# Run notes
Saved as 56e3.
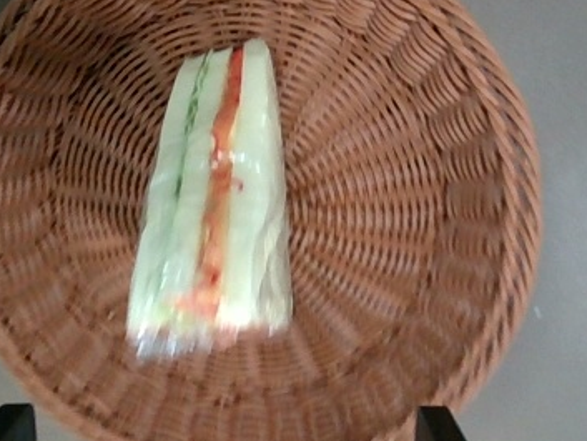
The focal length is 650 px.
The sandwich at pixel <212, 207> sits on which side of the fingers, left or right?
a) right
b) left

b

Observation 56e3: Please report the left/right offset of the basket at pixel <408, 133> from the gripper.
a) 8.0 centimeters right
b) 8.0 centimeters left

a

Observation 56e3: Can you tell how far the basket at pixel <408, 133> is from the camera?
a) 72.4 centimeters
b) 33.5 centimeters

b

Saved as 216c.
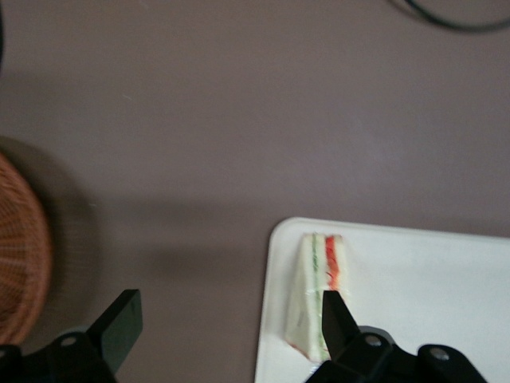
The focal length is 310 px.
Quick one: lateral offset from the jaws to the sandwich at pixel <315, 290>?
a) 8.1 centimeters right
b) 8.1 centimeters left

a

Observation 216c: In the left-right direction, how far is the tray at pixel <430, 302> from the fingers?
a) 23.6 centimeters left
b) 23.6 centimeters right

b

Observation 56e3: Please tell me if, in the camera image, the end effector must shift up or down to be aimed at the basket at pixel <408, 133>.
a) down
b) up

b

